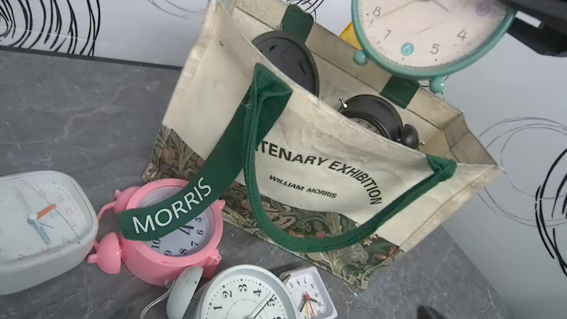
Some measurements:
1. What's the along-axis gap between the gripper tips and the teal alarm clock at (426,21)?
0.200 meters.
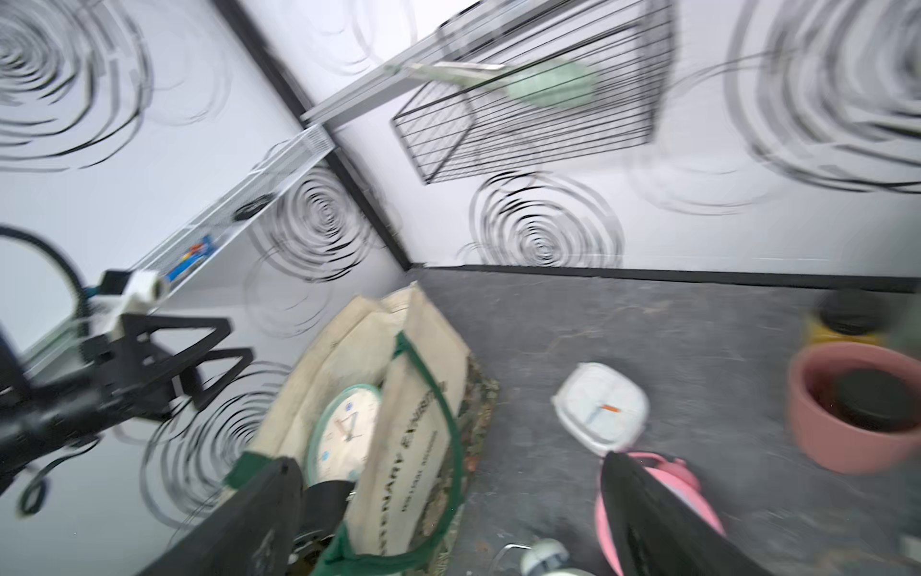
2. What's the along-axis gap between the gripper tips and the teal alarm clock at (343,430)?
0.219 meters.
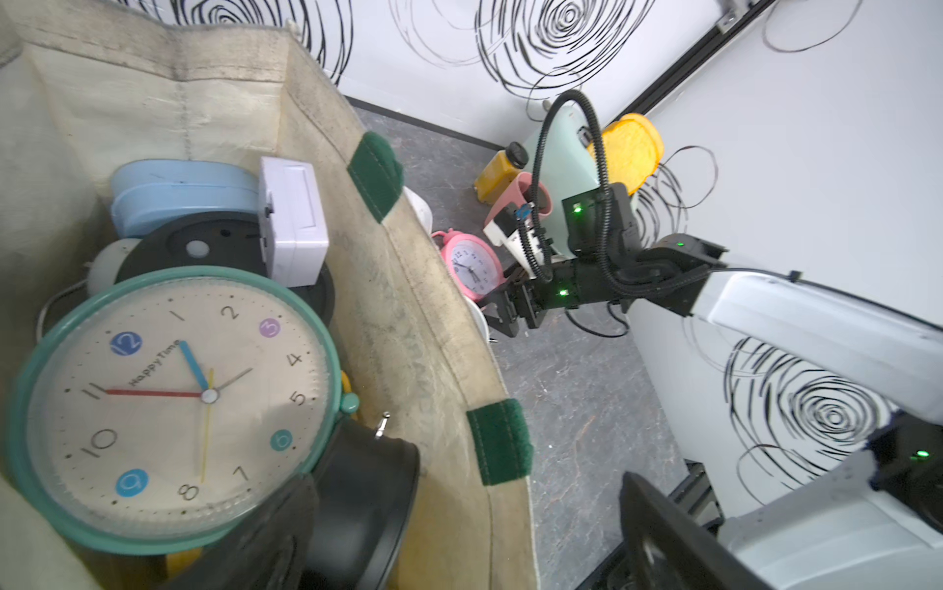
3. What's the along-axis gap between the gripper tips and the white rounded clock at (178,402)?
0.057 meters.
